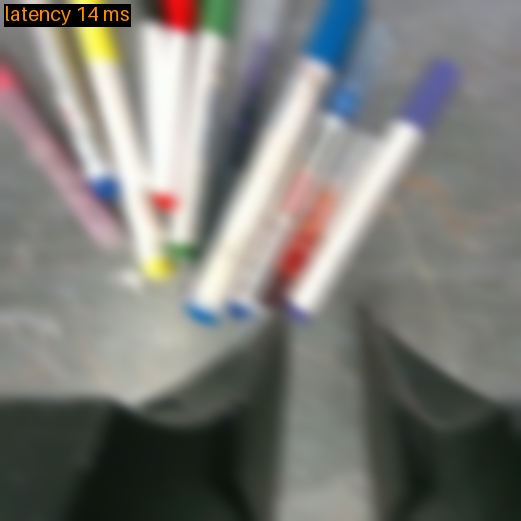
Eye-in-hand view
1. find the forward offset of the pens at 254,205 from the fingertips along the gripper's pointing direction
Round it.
5 centimetres
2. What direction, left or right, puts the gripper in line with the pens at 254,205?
left
